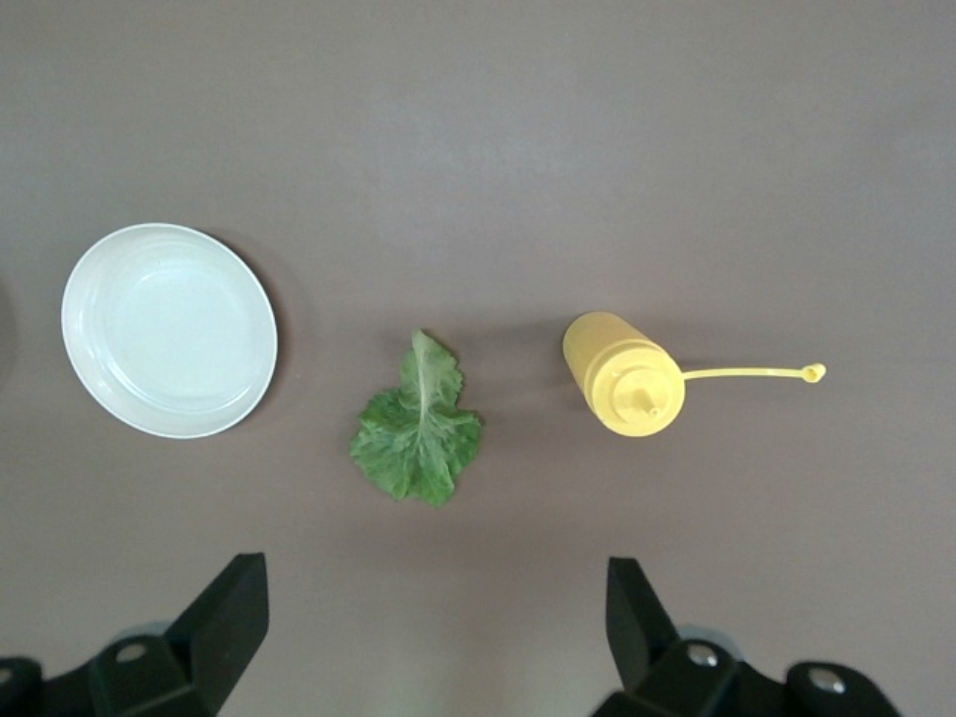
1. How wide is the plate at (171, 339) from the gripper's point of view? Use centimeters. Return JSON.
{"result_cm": 20.2}
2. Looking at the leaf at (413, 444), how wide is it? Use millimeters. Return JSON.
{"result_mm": 110}
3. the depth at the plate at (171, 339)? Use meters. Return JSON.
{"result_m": 0.544}
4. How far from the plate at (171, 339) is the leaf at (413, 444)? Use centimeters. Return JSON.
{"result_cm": 25.0}
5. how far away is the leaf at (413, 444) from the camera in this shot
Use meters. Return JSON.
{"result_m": 0.548}
